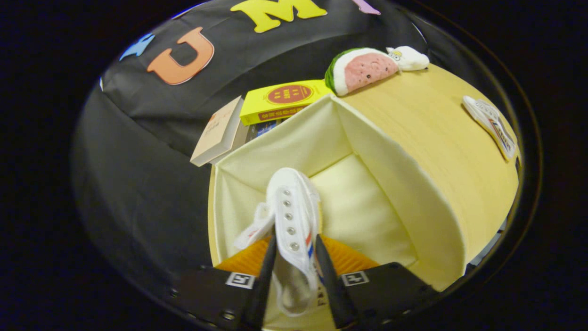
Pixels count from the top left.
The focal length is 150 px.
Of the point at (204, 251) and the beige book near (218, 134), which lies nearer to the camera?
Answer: The beige book near (218, 134) sits closer.
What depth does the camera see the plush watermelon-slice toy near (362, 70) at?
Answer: Approximately 320 mm.
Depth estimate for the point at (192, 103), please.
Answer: I'd say 541 mm.
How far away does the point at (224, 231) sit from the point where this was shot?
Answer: I'd estimate 148 mm.
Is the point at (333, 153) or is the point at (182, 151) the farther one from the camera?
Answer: Probably the point at (182, 151).
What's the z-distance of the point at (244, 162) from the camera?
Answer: About 213 mm.
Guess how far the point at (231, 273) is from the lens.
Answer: It's 61 mm away.
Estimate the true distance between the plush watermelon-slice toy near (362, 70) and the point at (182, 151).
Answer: Roughly 966 mm.
